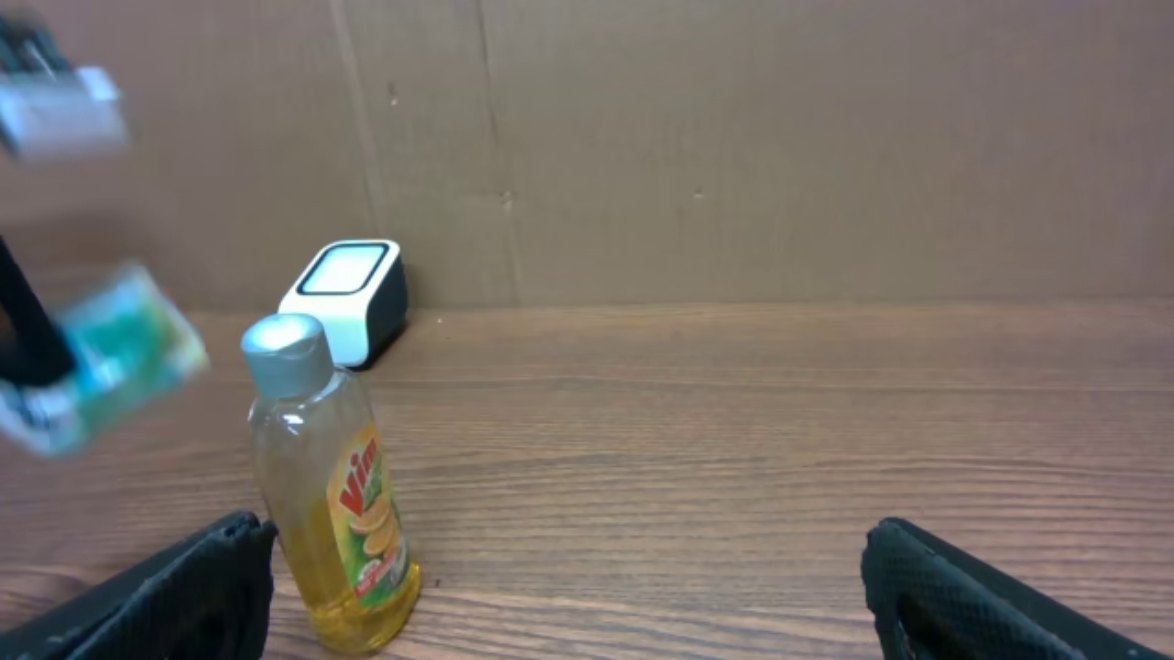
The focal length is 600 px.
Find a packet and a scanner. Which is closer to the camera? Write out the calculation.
Packet: at (120, 349), depth: about 25.5 cm
Scanner: at (343, 296), depth: about 53.9 cm
Depths: 25.5 < 53.9
Closer to the camera: packet
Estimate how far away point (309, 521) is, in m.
0.254
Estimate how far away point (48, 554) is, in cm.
36.3
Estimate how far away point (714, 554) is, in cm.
32.3
